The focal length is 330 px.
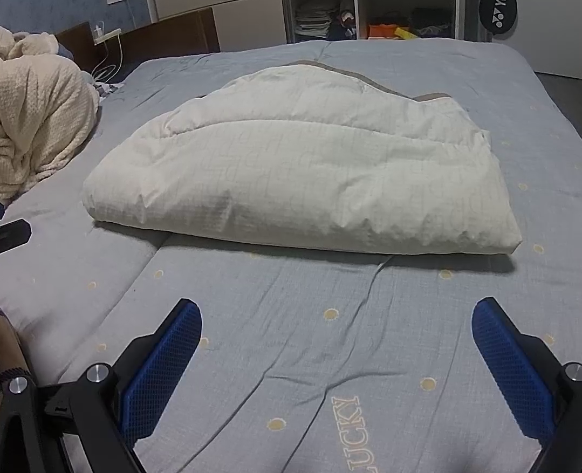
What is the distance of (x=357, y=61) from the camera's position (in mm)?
794

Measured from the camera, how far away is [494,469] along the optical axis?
140 mm

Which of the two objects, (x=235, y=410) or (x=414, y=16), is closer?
(x=235, y=410)

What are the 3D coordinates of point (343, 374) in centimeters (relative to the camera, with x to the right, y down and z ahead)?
(3.3, 9.3, 21.0)

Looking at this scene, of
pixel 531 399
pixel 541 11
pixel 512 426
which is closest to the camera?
pixel 531 399

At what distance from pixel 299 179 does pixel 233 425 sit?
20.1 cm

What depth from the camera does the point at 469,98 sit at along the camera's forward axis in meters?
0.54

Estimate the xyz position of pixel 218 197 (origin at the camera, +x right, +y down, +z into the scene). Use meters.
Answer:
(-0.068, -0.035, 0.305)

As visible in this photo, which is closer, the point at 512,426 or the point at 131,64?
the point at 512,426

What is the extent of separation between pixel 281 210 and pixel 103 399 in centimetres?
23.2

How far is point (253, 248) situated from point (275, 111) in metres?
0.14

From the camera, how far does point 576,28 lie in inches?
47.59

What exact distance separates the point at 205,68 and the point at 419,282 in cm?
107.7

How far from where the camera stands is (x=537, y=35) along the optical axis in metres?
1.37

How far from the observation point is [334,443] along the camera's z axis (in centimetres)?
18.0

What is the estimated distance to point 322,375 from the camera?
21.1cm

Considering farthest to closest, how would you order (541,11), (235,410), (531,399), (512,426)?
(541,11) → (235,410) → (512,426) → (531,399)

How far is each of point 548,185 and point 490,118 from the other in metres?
0.21

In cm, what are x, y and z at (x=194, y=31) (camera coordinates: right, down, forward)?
(-44.4, -85.3, 119.1)

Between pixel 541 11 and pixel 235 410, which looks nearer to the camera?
pixel 235 410

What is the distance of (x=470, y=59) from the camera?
2.337ft

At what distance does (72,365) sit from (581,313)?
1.516 ft

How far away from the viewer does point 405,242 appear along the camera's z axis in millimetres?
251
